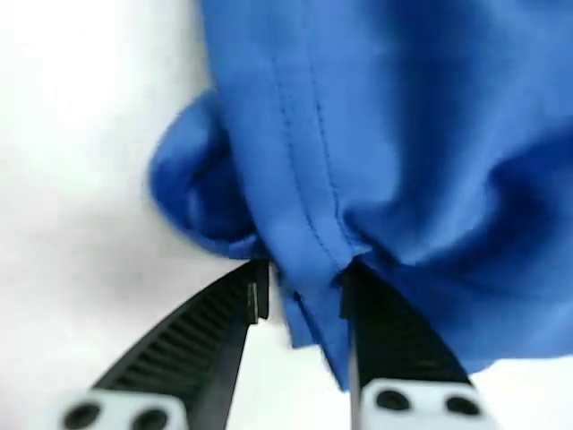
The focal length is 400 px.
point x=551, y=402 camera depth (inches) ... 6.9
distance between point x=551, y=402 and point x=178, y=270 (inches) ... 6.7
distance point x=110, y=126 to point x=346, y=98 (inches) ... 2.6
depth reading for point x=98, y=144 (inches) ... 4.5
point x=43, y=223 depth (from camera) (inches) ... 5.0
